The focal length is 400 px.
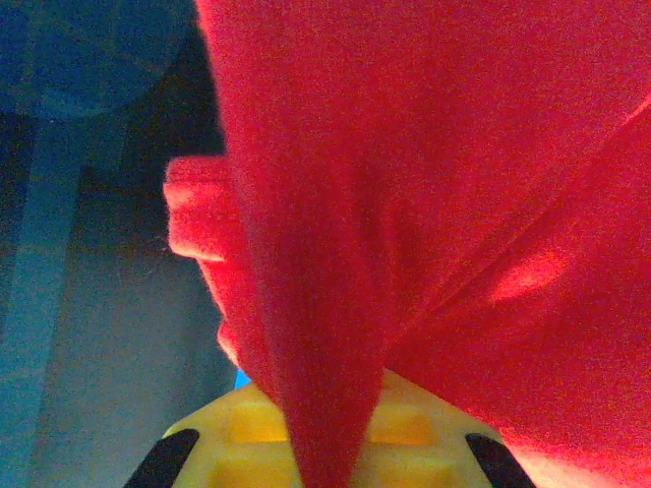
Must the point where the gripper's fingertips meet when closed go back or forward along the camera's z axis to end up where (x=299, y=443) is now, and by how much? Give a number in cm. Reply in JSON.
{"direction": "back", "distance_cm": 3.3}

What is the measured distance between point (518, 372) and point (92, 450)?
0.27m

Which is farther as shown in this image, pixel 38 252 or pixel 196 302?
pixel 196 302

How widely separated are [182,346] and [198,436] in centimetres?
26.7

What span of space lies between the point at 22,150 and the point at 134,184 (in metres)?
0.06

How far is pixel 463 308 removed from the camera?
0.15 m

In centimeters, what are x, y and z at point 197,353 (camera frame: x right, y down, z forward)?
(-10.4, 9.0, 32.3)

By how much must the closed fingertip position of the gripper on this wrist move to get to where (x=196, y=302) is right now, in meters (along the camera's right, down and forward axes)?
(-0.102, 0.012, 0.218)

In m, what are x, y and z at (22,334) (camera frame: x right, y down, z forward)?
(-0.160, 0.049, 0.207)

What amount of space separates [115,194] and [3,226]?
0.190 feet

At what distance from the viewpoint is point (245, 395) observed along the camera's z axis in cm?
7.3

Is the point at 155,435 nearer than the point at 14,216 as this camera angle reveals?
No

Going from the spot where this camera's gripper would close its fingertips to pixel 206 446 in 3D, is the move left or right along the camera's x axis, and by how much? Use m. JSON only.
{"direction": "left", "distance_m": 0.019}

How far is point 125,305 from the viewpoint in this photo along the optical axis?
0.839ft

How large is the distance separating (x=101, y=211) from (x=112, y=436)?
0.16m

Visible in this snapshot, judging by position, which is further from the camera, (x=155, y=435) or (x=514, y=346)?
(x=155, y=435)

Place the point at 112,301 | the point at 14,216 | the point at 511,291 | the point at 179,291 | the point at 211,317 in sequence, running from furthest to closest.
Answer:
the point at 211,317 → the point at 179,291 → the point at 112,301 → the point at 14,216 → the point at 511,291

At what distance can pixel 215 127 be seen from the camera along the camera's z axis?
11.30 inches

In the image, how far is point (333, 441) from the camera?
6.3 centimetres

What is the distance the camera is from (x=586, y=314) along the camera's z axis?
0.512ft

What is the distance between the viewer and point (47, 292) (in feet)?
0.70

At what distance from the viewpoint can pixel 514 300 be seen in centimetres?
15.2

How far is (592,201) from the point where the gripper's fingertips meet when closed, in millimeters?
131

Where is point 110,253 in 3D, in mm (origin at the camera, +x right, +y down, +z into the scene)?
(-131, 6, 239)

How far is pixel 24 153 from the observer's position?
190 mm

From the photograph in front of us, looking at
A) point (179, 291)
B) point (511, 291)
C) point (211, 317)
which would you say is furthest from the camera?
point (211, 317)

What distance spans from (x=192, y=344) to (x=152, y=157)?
0.496 feet
